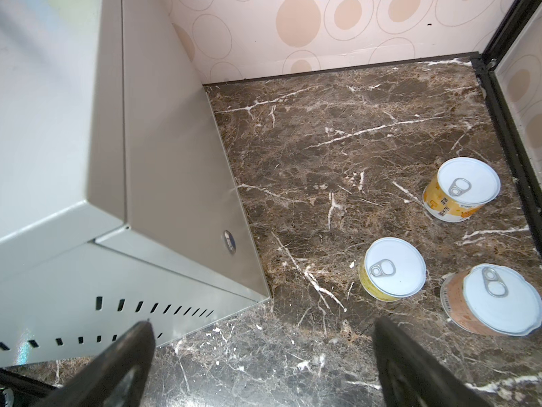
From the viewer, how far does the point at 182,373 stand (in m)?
0.364

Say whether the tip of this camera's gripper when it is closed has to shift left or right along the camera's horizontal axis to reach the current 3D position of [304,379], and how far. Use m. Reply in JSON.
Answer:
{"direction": "right", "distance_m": 0.053}

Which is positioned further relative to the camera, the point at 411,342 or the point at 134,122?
the point at 134,122

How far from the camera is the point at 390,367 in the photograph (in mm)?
83

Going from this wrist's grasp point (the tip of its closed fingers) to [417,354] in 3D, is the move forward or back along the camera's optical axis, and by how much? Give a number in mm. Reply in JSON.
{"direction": "back", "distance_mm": 22}

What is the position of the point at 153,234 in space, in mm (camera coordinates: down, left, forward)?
(15, 60, 114)

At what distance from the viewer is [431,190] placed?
0.378m

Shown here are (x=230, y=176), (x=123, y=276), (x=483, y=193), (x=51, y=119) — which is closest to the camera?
(x=51, y=119)

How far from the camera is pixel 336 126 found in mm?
510

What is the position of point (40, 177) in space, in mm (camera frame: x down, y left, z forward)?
(-10, 92, 87)

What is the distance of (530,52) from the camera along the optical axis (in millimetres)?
460

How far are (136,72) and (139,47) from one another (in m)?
0.051

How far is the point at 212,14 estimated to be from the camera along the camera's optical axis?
0.541 m

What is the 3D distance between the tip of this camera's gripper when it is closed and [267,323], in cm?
30.8

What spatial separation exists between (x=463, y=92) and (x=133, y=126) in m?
0.617

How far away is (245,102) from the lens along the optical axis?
1.972ft

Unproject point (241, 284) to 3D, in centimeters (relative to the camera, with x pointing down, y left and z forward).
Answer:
(8.1, 3.3, 24.5)

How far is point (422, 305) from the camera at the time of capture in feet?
1.128

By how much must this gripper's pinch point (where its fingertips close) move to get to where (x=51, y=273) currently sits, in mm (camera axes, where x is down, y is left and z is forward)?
(-19, 100, 10)

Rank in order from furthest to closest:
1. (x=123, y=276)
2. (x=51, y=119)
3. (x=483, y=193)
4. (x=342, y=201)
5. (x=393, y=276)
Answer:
(x=342, y=201) → (x=483, y=193) → (x=393, y=276) → (x=123, y=276) → (x=51, y=119)

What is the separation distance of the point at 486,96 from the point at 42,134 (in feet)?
2.232

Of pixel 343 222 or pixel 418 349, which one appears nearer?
pixel 418 349

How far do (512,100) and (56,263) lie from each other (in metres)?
0.764

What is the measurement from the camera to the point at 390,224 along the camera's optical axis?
401 millimetres

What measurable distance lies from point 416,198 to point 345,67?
367 mm

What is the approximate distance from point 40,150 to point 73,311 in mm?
107

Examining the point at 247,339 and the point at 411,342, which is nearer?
the point at 411,342
